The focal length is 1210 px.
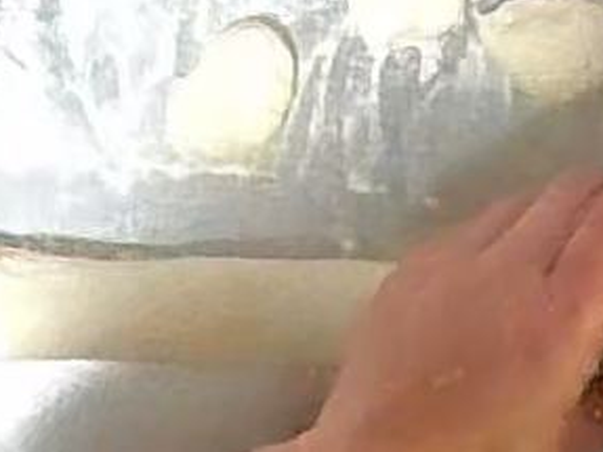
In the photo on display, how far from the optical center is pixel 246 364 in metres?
0.43

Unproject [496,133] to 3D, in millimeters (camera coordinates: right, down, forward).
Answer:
(73, -35, 453)

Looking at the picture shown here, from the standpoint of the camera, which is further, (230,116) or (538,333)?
(230,116)

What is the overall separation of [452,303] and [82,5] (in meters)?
0.21

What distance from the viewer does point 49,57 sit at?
1.525 feet

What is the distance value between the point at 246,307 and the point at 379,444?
0.366 ft

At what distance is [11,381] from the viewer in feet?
1.47

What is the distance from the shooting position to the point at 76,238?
1.524 feet

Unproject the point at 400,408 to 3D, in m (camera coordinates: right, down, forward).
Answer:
(0.027, 0.051, 0.338)

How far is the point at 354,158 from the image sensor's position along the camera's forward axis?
0.46m

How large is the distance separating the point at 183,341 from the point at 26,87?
118 mm

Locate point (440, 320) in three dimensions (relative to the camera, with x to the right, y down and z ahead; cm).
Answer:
(3.9, 2.7, 34.2)

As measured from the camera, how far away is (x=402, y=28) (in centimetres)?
45.3

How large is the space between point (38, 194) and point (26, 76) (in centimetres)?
4.6

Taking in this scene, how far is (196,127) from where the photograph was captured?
17.95 inches

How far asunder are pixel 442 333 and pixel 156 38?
18.4 cm

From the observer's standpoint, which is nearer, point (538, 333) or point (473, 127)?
point (538, 333)

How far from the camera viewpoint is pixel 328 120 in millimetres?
458

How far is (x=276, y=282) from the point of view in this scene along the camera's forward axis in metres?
0.44

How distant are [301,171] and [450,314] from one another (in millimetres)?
133

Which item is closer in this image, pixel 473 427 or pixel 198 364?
pixel 473 427
